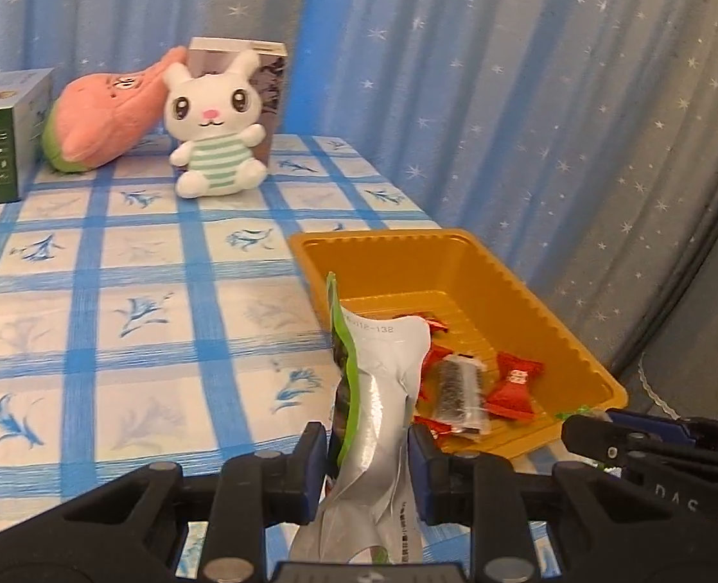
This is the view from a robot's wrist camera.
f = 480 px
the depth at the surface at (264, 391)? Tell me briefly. Around 36.6 cm.
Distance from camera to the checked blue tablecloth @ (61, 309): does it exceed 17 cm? Yes
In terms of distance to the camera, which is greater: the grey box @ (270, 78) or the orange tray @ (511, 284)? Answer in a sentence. The grey box is further.
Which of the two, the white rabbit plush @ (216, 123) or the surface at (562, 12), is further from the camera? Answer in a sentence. The surface at (562, 12) is the farther one.
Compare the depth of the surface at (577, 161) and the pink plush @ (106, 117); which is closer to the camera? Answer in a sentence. The pink plush @ (106, 117) is closer to the camera.
